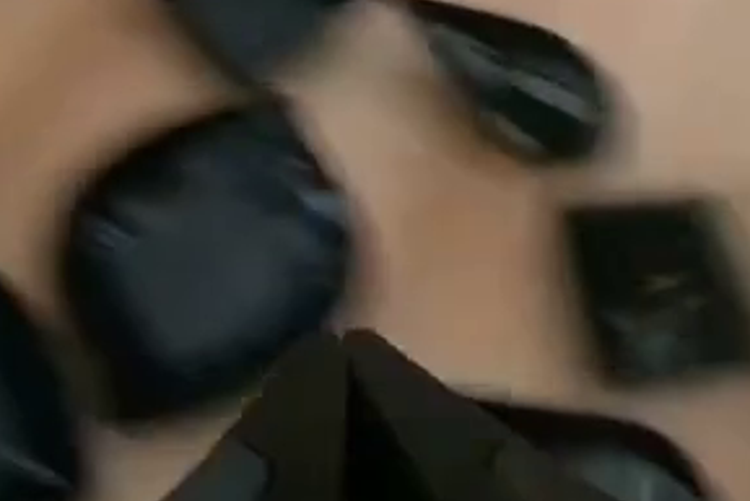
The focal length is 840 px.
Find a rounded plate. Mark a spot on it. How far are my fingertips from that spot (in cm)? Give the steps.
Where the fingertips would meet: pixel (346, 376), depth ≈ 11.0 cm
Rounded plate: pixel (206, 247), depth ≈ 23.7 cm
Ahead = object depth - fingertip depth = 23.7 - 11.0 = 12.7 cm
Right of the fingertips ≈ -2.8 cm
Down from the fingertips ≈ -1.4 cm
Distance = √(ahead² + right² + down²) = √(12.7² + (-2.8)² + (-1.4)²) = 13.1 cm
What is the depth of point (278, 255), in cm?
24.1
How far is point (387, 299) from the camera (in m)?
0.266
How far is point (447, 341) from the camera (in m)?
0.264
